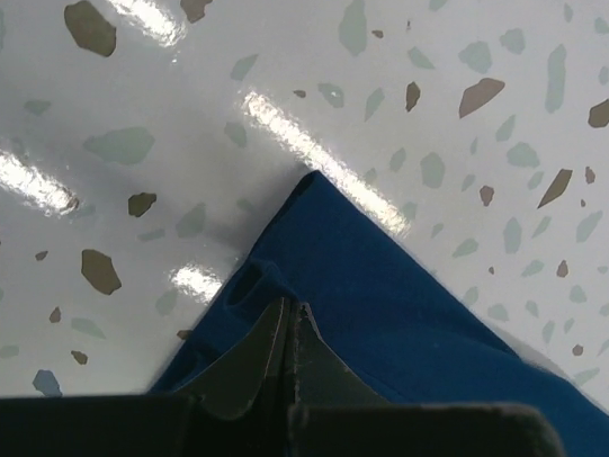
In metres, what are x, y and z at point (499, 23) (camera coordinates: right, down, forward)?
(0.089, -0.094, 0.199)

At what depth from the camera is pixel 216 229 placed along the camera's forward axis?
0.189m

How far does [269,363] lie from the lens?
0.296ft

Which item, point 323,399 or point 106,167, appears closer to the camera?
point 323,399

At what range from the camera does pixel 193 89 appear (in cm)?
17.1

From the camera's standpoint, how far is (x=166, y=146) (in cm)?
17.4

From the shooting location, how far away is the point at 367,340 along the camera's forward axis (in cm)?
22.6

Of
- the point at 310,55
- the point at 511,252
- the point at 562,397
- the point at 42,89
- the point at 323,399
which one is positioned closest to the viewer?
the point at 323,399

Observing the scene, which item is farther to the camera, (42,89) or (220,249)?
(220,249)

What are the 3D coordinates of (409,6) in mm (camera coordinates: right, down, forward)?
(44, -94, 185)

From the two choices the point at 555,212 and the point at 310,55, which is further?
the point at 555,212

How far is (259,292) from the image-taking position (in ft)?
0.643

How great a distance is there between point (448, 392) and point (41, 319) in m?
0.210

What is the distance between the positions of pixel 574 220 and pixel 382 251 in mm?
122

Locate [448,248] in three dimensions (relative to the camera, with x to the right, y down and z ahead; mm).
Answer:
(75, 10, 226)

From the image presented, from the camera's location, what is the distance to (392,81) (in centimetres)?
19.3

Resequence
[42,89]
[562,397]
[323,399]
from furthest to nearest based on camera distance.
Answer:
[562,397]
[42,89]
[323,399]

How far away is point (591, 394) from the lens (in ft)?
0.972

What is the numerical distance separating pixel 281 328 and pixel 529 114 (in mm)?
178

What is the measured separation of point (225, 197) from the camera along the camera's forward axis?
186 millimetres

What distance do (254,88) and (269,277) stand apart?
0.080 meters

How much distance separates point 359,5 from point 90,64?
107 mm

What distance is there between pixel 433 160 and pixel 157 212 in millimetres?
128
